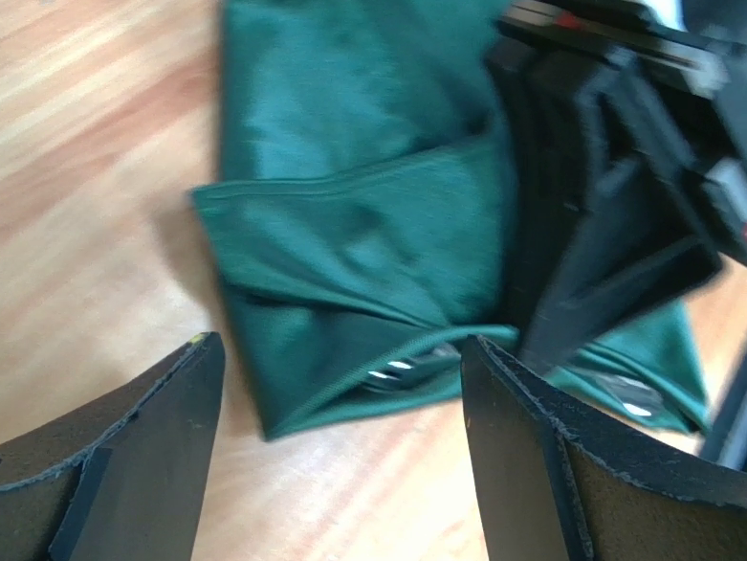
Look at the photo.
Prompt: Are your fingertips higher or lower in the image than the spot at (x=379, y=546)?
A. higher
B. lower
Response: A. higher

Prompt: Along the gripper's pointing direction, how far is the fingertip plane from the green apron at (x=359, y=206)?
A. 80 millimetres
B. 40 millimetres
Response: A. 80 millimetres

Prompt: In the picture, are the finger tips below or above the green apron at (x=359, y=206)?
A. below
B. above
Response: A. below

